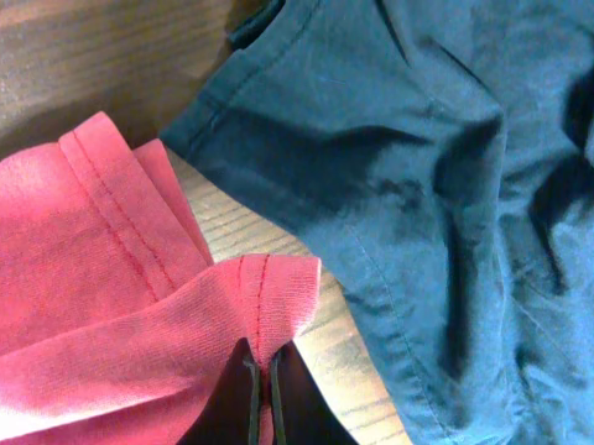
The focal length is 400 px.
> What distance is pixel (15, 251) from the camera at?
14 cm.
> Pixel (358, 210) vs pixel (557, 184): is the first one farther from the camera?
No.
> Which is farther from the spot the photo was taken from, pixel (460, 239) or pixel (530, 64)?
Pixel (460, 239).
> Could you estimate how far pixel (488, 176) is from the camera?
18 cm.
> For this image, determine the depth of pixel (504, 230).
20 cm.
